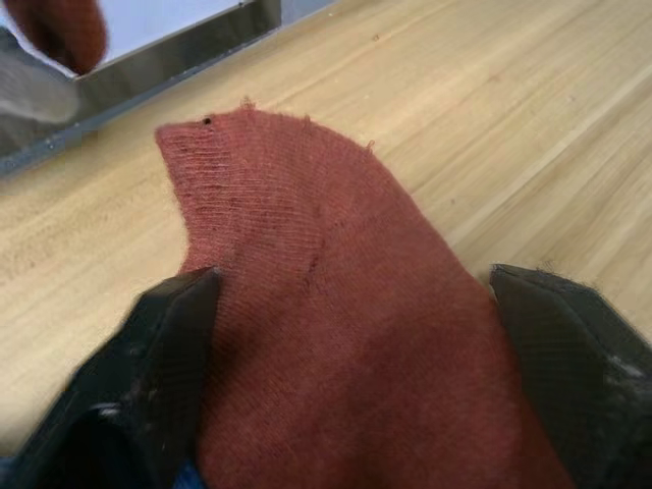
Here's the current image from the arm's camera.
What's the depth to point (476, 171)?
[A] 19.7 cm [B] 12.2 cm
[B]
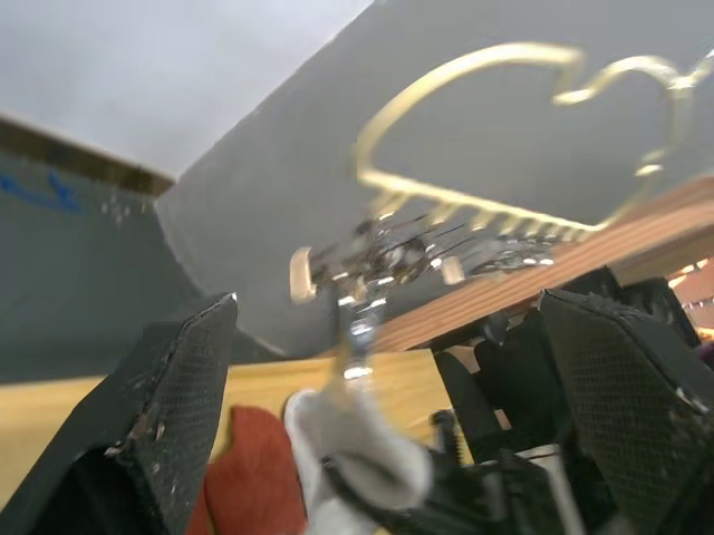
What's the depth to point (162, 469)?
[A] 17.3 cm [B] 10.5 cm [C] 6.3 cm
[C]
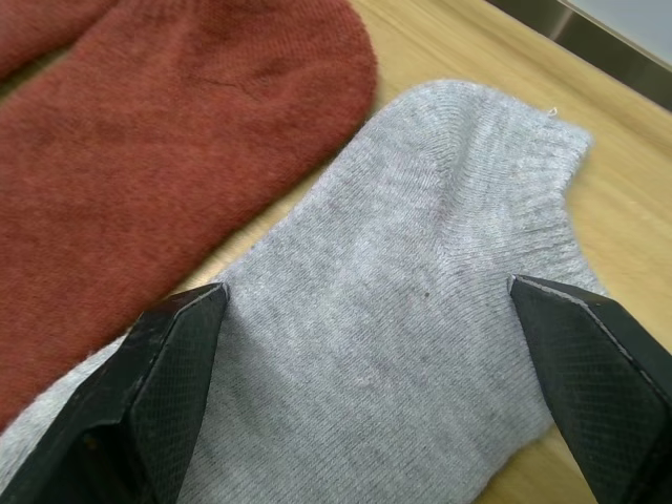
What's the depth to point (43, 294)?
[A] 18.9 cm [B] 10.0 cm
[B]
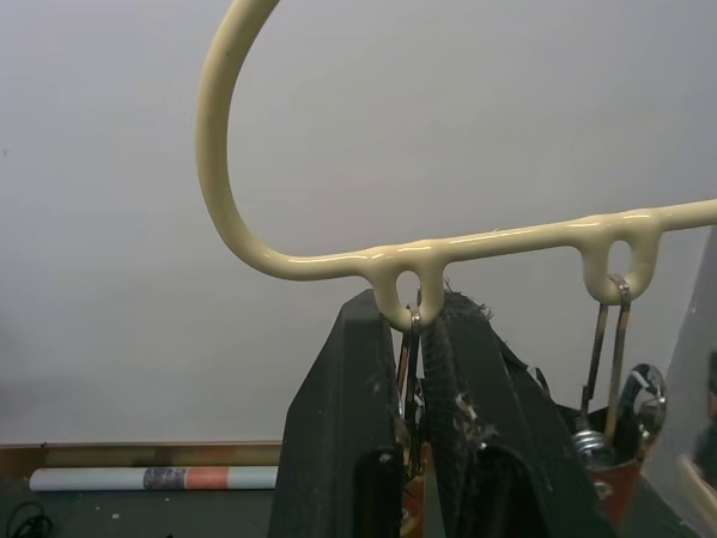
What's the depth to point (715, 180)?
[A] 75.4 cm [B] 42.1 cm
[A]
